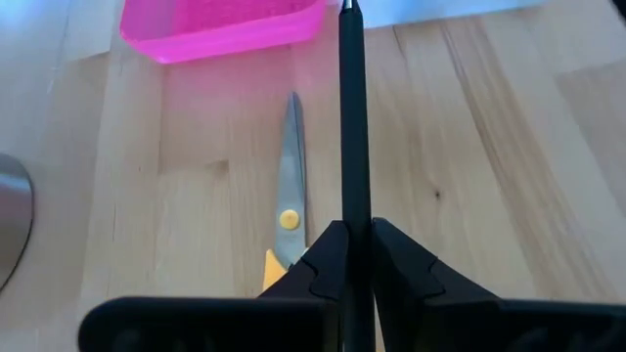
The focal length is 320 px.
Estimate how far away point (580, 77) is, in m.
0.171
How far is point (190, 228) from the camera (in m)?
0.181
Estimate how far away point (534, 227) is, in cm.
15.0
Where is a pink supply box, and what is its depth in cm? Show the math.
Location: (188, 42)
Endpoints: (120, 31), (316, 31)
Apparent size = 316 − 120 = 196 px
True size ≈ 12.2 cm
Depth = focal length × true size / apparent size = 320 × 12.2 / 196 = 19.9 cm
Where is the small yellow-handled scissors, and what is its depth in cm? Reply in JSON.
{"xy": [284, 255], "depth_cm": 16.2}
